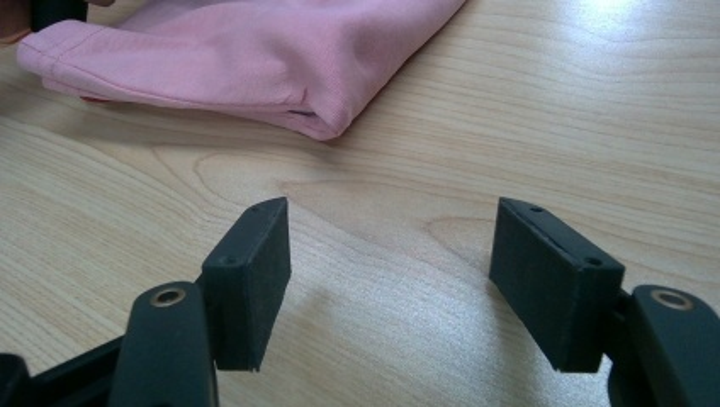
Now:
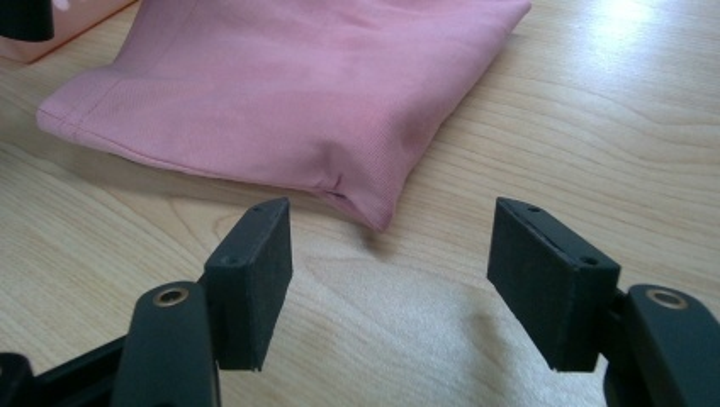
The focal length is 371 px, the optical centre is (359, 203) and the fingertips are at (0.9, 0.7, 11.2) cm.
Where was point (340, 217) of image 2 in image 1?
[308, 146]
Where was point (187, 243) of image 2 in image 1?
[170, 182]
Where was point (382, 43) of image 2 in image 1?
out of view
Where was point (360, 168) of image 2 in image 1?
[320, 76]
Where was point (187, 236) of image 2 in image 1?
[169, 176]
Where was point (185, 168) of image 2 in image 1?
[161, 98]
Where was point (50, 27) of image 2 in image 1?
out of view
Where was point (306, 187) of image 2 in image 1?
[275, 106]
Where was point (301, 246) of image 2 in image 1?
[274, 174]
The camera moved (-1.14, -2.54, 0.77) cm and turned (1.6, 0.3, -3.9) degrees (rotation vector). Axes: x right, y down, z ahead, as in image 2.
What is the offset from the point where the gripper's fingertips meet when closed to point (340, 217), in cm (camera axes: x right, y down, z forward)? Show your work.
In image 1: (308, 146)
Lens distortion: small
Corrected for the turn = (308, 146) rotated by (-1.6, -0.3, 3.9) degrees = (310, 153)
Disparity in y = 153 - 217 = -64 px
Pixels from centre = 153 - 203 = -50 px
Depth = (focal length × move down - pixels from centre × move ahead) / disparity = (371 × (-2.54) - (-50) × 0.77) / (-64) = (-942.34 - (-38.5)) / (-64) = -903.84 / (-64) = 14.1 cm
Right of the camera = (x - centre x) × depth / focal length = (340 - 359) × 14.1 / 371 = -0.7 cm
Down from the camera = (y - centre y) × depth / focal length = (217 - 203) × 14.1 / 371 = 0.5 cm
Offset = (right, down, depth) - fingertips = (-0.7, 0.5, 14.1) - (0.9, 0.7, 11.2) = (-1.6, -0.2, 2.9) cm
Between the fingers? no
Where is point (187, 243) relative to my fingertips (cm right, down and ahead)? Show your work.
In image 1: (170, 182)
Lens distortion: small
Corrected for the turn = (170, 182) rotated by (-1.6, -0.3, 3.9) degrees = (169, 179)
Disparity in y = 179 - 243 = -64 px
Pixels from centre = 179 - 203 = -24 px
Depth = (focal length × move down - pixels from centre × move ahead) / disparity = (371 × (-2.54) - (-24) × 0.77) / (-64) = (-942.34 - (-18.48)) / (-64) = -923.86 / (-64) = 14.4 cm
Right of the camera = (x - centre x) × depth / focal length = (187 - 359) × 14.4 / 371 = -6.7 cm
Down from the camera = (y - centre y) × depth / focal length = (243 - 203) × 14.4 / 371 = 1.6 cm
Offset = (right, down, depth) - fingertips = (-6.7, 1.6, 14.4) - (0.9, 0.7, 11.2) = (-7.6, 0.9, 3.2) cm
Between the fingers? no
